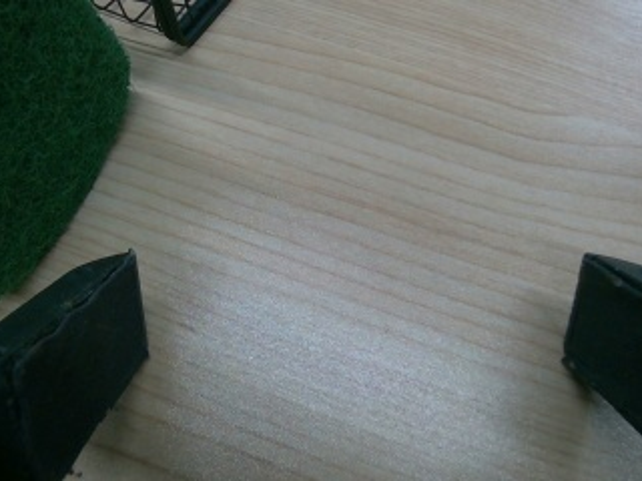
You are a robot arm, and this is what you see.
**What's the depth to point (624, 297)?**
About 2.8 inches.

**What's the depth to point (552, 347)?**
About 3.8 inches.

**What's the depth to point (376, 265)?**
About 4.1 inches.

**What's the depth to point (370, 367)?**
About 3.7 inches.

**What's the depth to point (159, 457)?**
About 3.4 inches.

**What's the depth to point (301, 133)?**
About 4.8 inches.

